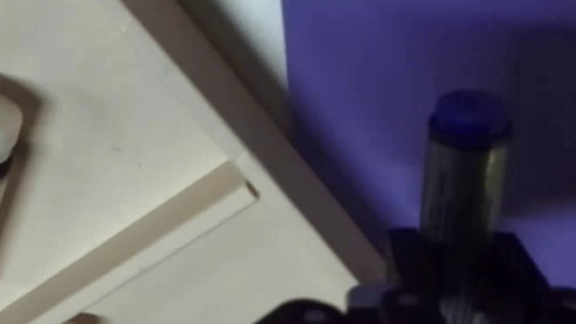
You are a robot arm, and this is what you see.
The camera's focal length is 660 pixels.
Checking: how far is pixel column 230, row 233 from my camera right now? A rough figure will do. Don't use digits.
Twenty-two centimetres.

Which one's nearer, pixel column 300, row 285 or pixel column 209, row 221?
Pixel column 209, row 221.

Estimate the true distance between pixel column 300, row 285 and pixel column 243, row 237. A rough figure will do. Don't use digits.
Three centimetres.

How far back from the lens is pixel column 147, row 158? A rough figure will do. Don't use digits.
Twenty-one centimetres.

